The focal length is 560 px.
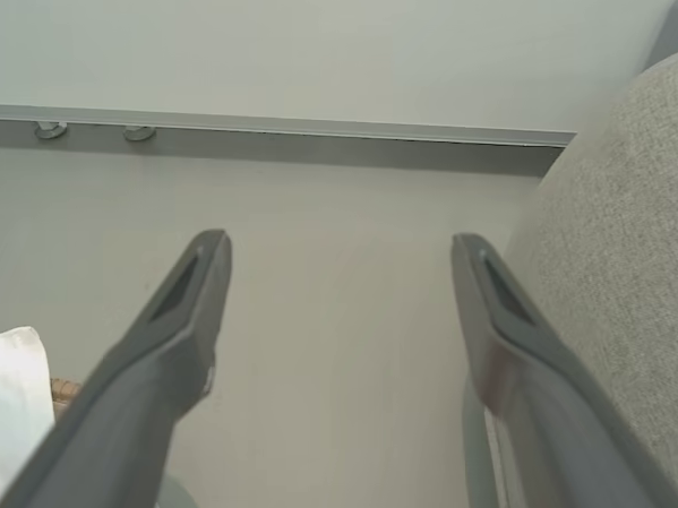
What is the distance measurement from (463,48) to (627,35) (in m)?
0.138

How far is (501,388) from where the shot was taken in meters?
0.086

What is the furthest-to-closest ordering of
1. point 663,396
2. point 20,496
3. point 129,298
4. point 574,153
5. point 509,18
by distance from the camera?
point 129,298 > point 509,18 > point 574,153 > point 663,396 > point 20,496

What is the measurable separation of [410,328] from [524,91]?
247 millimetres

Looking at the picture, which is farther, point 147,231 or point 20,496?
point 147,231

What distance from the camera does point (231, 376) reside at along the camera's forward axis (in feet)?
1.538

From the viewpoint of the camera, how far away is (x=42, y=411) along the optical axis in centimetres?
29.6

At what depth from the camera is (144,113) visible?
57.1 centimetres

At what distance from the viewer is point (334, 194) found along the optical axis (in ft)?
1.961

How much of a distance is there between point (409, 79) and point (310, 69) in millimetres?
94

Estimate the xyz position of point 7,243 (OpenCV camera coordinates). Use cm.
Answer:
(-33.9, -1.0, 55.5)

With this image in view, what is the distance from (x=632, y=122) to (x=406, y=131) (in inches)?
13.79

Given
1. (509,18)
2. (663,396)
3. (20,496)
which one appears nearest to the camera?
(20,496)

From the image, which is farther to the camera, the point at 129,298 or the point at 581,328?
the point at 129,298

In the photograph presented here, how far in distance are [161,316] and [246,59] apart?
0.469 metres

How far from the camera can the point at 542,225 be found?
0.268m

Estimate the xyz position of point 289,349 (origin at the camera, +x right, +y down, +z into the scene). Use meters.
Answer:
(-0.042, 0.081, 0.485)

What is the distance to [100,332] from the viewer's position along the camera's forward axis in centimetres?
49.4

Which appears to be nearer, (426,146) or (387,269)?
(387,269)

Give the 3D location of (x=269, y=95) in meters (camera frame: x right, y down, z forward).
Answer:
(-0.068, -0.158, 0.541)

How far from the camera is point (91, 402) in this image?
0.073 metres

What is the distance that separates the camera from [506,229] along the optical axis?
22.34 inches

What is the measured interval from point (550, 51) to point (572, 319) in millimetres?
346
